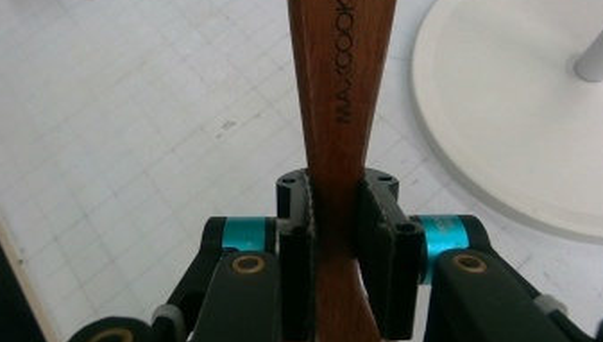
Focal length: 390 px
### Quick one: the spot at pixel (x=269, y=70) or the spoon handle at (x=344, y=88), which is farther out from the camera?
[A] the spot at pixel (x=269, y=70)
[B] the spoon handle at (x=344, y=88)
[A]

### Give the depth of the spot at pixel (x=586, y=104) relative to the camera.
[A] 225 millimeters
[B] 103 millimeters
[A]

### Estimate the camera's range to the spot at pixel (x=52, y=17).
[A] 699 millimeters
[B] 1477 millimeters
[C] 331 millimeters
[D] 157 millimeters
[C]

### Could you check which is nearer to the camera, the spot at pixel (x=455, y=36) or the spot at pixel (x=258, y=290)?
[A] the spot at pixel (x=455, y=36)
[B] the spot at pixel (x=258, y=290)
[B]

### What depth would a depth sensor at the camera report for the spot at pixel (x=423, y=162)?
[A] 240 millimeters
[B] 874 millimeters
[C] 458 millimeters
[D] 126 millimeters
[A]

### Estimate the distance between the camera and the spot at pixel (x=589, y=27).
[A] 246 millimeters
[B] 369 millimeters
[C] 555 millimeters
[A]

### how far away is the spot at pixel (x=52, y=17) from the spoon handle at (x=344, y=88)
[A] 351 millimeters
[B] 545 millimeters
[A]

